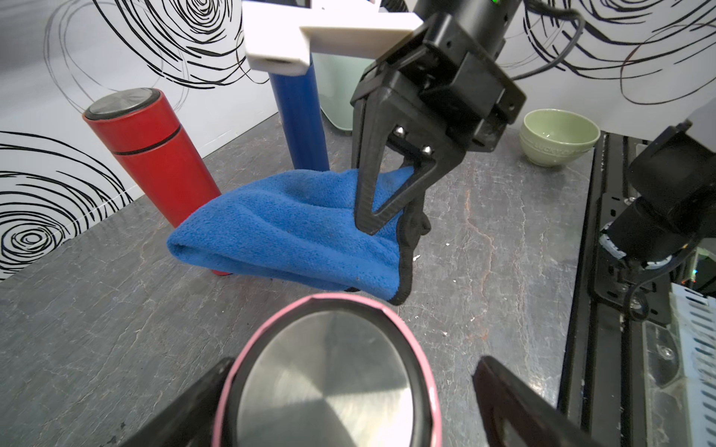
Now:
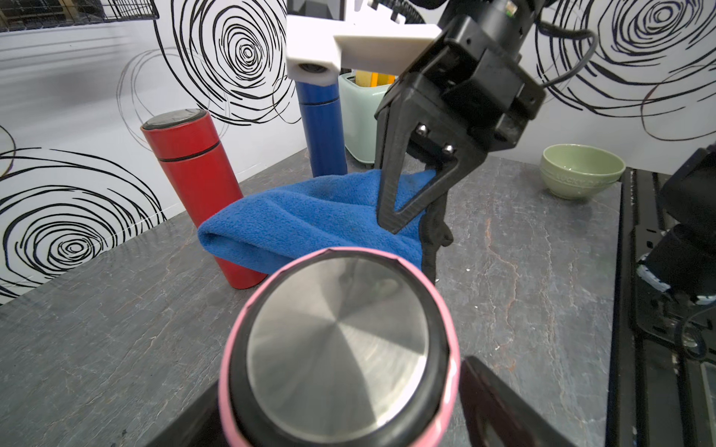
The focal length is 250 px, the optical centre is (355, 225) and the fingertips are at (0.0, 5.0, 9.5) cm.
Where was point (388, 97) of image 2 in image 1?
[364, 86]
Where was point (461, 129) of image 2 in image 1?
[440, 130]
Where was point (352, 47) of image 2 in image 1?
[322, 36]
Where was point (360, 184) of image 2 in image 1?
[336, 186]
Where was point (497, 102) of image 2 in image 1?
[476, 109]
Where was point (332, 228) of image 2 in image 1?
[310, 234]
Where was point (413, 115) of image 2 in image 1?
[390, 117]
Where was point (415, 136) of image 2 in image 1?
[393, 136]
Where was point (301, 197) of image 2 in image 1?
[275, 201]
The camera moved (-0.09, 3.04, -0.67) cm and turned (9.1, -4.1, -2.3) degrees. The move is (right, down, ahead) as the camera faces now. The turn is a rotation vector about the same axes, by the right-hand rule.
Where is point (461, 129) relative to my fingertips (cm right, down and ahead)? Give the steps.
Match in image 1: (440, 130)
Lens distortion: small
Corrected for the turn = (440, 130) rotated by (-9.1, 4.1, 2.3) degrees = (459, 175)
Shift in y = 175 - 129 = 46 px
Pixels from centre = 175 - 225 = -50 px
Depth = (focal length * move down - pixels from centre * move ahead) / shift = (250 * 3.04 - (-50) * (-0.67)) / 46 = (760 - 33.5) / 46 = 726.5 / 46 = 15.8 cm
Right of the camera ~ 6.7 cm
Down from the camera ~ -5.7 cm
Offset = (right, down, depth) - fingertips = (6.7, -5.7, 15.8) - (0.0, 5.0, 9.5) = (6.7, -10.7, 6.3) cm
Between the fingers? no
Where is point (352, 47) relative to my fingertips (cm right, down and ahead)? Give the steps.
Match in image 1: (322, 36)
Lens distortion: small
Corrected for the turn = (322, 36) rotated by (-9.1, 4.1, 2.3) degrees = (348, 92)
Shift in y = 92 - 47 = 45 px
Pixels from centre = 92 - 225 = -133 px
Depth = (focal length * move down - pixels from centre * move ahead) / shift = (250 * 3.04 - (-133) * (-0.67)) / 45 = (760 - 89.11) / 45 = 670.89 / 45 = 14.9 cm
Right of the camera ~ -0.2 cm
Down from the camera ~ -9.9 cm
Offset = (right, down, depth) - fingertips = (-0.2, -9.9, 14.9) - (0.0, 5.0, 9.5) = (-0.2, -14.9, 5.4) cm
Between the fingers? no
